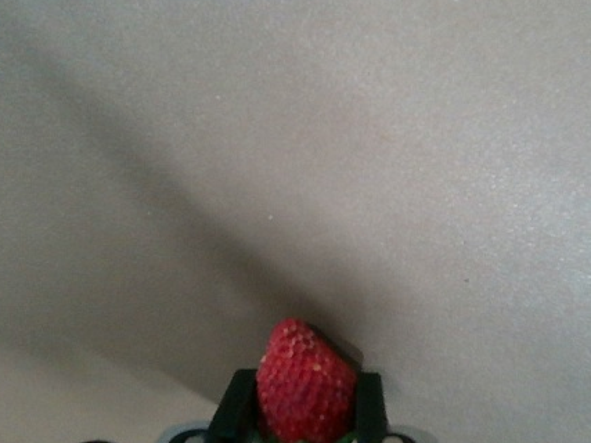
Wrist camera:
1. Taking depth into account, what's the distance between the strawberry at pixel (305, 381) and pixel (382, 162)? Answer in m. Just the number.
0.063
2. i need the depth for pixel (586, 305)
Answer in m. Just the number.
0.151
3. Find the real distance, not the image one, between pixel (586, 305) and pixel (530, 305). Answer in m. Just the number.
0.016
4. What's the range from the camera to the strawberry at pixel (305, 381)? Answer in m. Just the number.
0.144
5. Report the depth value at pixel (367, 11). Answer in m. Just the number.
0.136
